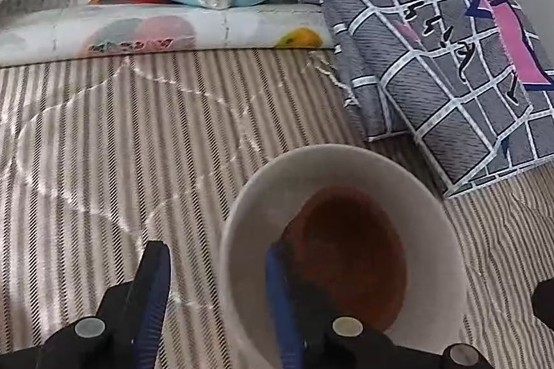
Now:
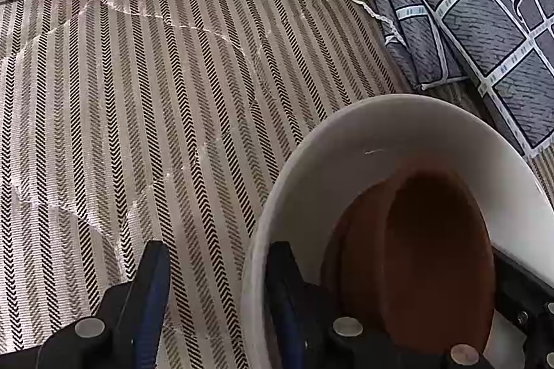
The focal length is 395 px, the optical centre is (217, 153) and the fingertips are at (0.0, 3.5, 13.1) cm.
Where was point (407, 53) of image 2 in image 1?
[360, 113]
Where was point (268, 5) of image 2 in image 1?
[254, 75]
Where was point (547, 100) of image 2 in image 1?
[466, 146]
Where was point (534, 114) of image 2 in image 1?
[454, 158]
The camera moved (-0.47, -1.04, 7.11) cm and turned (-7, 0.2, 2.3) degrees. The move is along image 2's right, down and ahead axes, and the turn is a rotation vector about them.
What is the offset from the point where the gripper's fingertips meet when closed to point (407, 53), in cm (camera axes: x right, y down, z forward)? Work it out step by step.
Same point in image 1: (360, 113)
Lens distortion: too large to triangulate
Depth by eye: about 20.0 cm
Right of the camera: about 10.7 cm
Down from the camera: about -5.7 cm
From the fingertips = (right, down, depth) - fingertips = (10.7, -5.7, 20.0) - (0.0, 3.5, 13.1) = (10.7, -9.2, 6.9) cm
Would closing now pinch that exact spot? no
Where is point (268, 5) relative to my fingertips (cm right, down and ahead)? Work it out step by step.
Same point in image 1: (254, 75)
Lens distortion: too large to triangulate
Depth by eye: about 20.8 cm
Right of the camera: about 2.9 cm
Down from the camera: about -8.3 cm
From the fingertips = (right, down, depth) - fingertips = (2.9, -8.3, 20.8) - (0.0, 3.5, 13.1) = (2.9, -11.8, 7.7) cm
Would closing now pinch that exact spot? no
